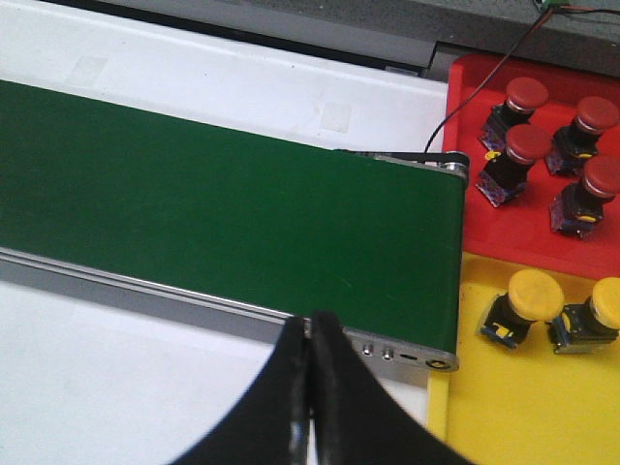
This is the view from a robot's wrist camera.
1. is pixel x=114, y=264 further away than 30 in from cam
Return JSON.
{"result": false}
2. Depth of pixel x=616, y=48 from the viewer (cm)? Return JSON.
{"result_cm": 46.2}
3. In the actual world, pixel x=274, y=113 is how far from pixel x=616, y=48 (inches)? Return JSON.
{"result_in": 13.4}
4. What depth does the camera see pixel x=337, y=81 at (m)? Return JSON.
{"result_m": 0.541}
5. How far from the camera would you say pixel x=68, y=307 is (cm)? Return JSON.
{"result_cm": 38.6}
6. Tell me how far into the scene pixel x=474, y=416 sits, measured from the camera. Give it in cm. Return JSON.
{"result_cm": 35.7}
